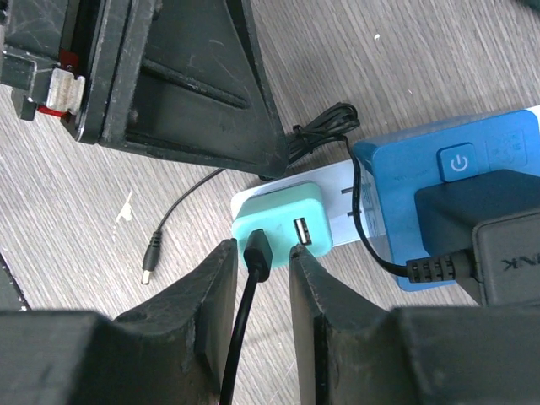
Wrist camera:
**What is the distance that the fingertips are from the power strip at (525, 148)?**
4.1 in

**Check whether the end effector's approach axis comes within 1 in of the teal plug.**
Yes

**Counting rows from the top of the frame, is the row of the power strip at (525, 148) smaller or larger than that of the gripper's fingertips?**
Smaller

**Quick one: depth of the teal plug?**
6.1 in

